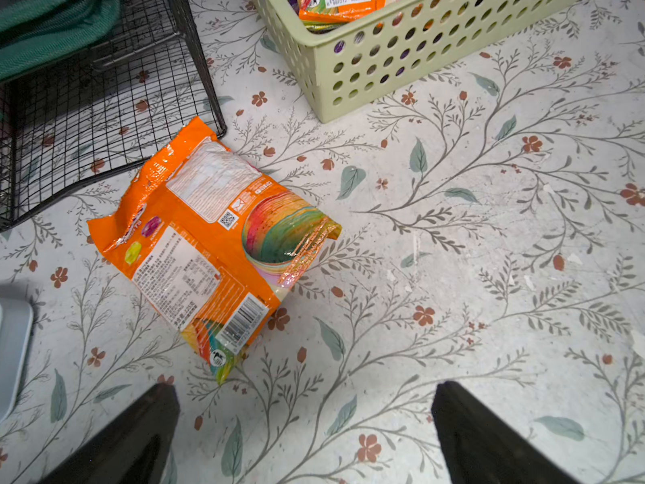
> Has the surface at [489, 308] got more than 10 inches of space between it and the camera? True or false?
false
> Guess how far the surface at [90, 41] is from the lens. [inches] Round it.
It's roughly 7 inches from the lens.
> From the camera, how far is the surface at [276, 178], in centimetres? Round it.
24 centimetres from the camera.
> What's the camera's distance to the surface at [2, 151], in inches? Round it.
Looks like 10 inches.
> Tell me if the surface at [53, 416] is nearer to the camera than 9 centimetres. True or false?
false
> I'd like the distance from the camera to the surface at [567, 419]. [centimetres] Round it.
It's roughly 18 centimetres from the lens.
